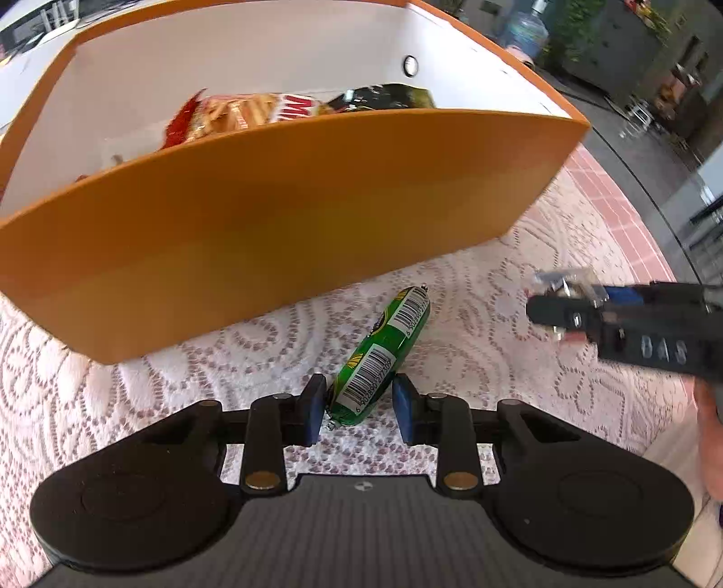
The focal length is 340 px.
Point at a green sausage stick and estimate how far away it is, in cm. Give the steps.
Position in the image: (384, 353)
Edge pixels: (359, 342), (398, 369)
Size in the image = sqrt((398 - 359)^2 + (369 - 342)^2) = 47 px
Real size ≈ 2.3 cm
Depth = focal length * real size / size in the image = 340 * 2.3 / 47 = 16.6 cm
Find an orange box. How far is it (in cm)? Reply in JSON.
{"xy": [294, 226], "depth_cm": 12.3}
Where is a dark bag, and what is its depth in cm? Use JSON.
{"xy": [384, 97], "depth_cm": 15.3}
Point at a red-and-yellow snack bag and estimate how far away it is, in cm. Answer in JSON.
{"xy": [235, 113], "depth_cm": 12.5}
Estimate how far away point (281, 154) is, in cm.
8.9
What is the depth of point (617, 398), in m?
0.205
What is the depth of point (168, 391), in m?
0.150
